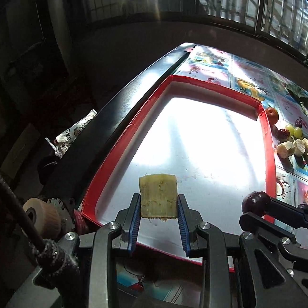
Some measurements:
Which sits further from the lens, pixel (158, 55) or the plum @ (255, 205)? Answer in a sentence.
Pixel (158, 55) lies farther out.
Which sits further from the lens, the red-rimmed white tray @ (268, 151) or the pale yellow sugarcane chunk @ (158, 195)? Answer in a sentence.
The red-rimmed white tray lies farther out.
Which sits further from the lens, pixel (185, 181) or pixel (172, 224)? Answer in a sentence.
Pixel (185, 181) lies farther out.
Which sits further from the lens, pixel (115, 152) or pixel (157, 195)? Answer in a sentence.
Pixel (115, 152) lies farther out.
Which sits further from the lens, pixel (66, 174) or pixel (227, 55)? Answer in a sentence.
Pixel (227, 55) lies farther out.
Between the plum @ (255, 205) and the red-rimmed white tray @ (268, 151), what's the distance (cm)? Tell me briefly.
Estimated: 11.7 centimetres.
